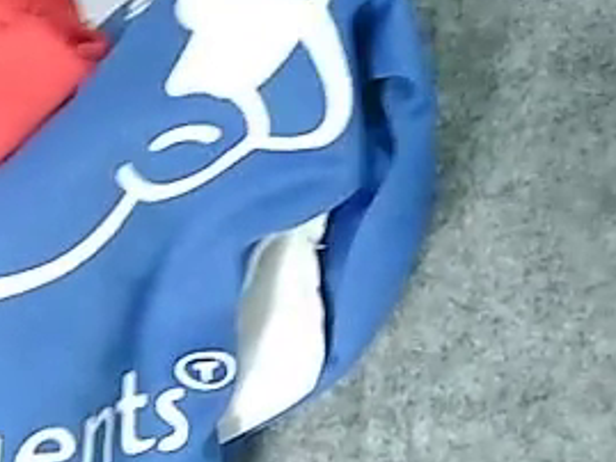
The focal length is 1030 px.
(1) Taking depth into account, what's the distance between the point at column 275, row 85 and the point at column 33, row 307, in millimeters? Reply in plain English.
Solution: About 60 mm.
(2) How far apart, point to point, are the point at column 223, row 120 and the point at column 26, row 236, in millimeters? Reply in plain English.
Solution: They're about 41 mm apart.
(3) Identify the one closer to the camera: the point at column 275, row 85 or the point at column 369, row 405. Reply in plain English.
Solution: The point at column 275, row 85.
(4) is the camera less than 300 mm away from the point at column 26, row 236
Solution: yep
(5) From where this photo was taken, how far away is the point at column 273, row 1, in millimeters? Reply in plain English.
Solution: 191 mm, roughly.
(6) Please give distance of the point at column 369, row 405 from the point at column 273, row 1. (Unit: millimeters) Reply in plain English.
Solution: Approximately 107 mm.
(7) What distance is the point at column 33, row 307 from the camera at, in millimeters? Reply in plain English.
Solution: It's roughly 189 mm from the lens.
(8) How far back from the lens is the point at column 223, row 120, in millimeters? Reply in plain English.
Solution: The point at column 223, row 120 sits about 187 mm away.
